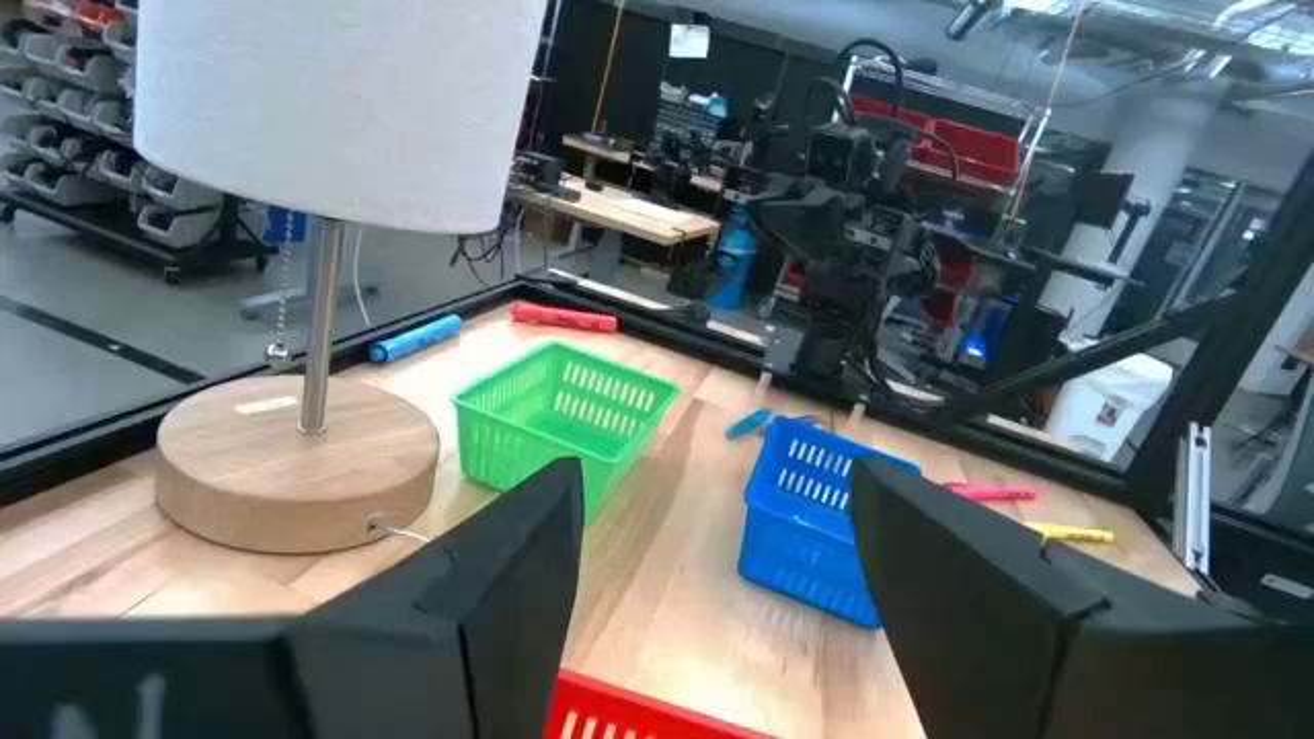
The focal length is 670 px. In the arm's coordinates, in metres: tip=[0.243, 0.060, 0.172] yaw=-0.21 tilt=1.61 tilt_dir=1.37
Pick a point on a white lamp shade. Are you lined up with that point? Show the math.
White lamp shade: pixel (331, 105)
Where the gripper would land if lowered straight down: below the image
Offset right in the image ≈ -0.156 m
Offset up in the image ≈ 0.182 m
Image right, in the arm's axes = (cos(yaw), sin(yaw)) = (cos(-0.21), sin(-0.21)) = (0.978, -0.208)
Image up, in the arm's axes = (-sin(yaw), cos(yaw)) = (0.208, 0.978)
Move = offset right × image right + offset up × image up = -0.156 × (0.978, -0.208) + 0.182 × (0.208, 0.978) = (-0.115, 0.210) m
Goal = tip + move = (0.243, 0.060) + (-0.115, 0.210) = (0.128, 0.270) m
Distance to move = √((-0.115)² + 0.210²) = 0.239 m
Lined up (within 0.02 m)? 0.239 ≥ 0.02, so no
